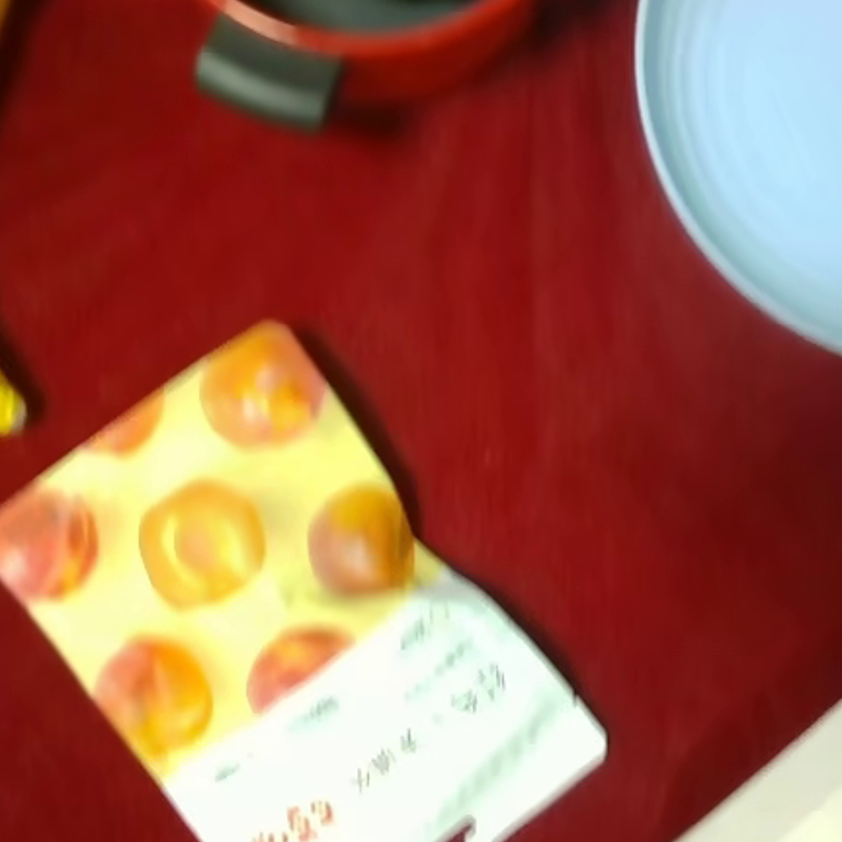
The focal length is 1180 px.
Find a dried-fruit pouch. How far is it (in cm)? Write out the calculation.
Pixel: (221, 565)
Endpoints: (142, 759), (420, 545)
Apparent span = sqrt((420 - 142)**2 + (759 - 545)**2) = 351 px
Physical span ~ 12.3 cm
Distance = focal length * physical span / apparent span = 1180 * 12.3 / 351 = 41.4 cm
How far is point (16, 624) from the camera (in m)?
0.422
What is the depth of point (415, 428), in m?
0.428
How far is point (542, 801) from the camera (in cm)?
42.1
